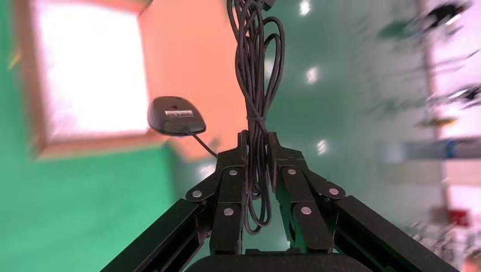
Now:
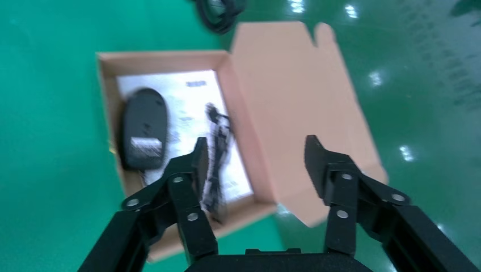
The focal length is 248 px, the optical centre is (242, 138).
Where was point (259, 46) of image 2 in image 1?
[175, 17]
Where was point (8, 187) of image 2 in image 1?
out of view
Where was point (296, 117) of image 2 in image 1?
[197, 85]
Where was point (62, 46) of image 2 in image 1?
out of view
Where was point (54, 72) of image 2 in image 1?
out of view
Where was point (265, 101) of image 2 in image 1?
[171, 66]
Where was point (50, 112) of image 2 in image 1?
out of view
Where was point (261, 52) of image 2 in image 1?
[176, 23]
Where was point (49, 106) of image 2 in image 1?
out of view
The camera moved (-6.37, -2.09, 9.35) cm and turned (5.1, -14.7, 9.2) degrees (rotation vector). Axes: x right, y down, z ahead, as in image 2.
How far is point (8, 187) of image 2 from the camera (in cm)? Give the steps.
Same point in image 1: out of view, so can't triangulate
Depth by eye ≈ 25.5 cm
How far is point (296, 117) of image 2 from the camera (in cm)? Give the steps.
Same point in image 1: (197, 85)
Lens distortion: small
Without the rotation = (197, 85) rotated by (-5.1, 14.7, -9.2) degrees = (255, 111)
Parallax in x = 255 - 296 = -41 px
Pixels from centre = 255 - 242 = 13 px
Depth = (focal length × move right - pixels from centre × move ahead) / parallax = (248 × (-6.37) - 13 × 9.35) / (-41) = (-1579.76 - 121.55) / (-41) = -1701.31 / (-41) = 41.5 cm
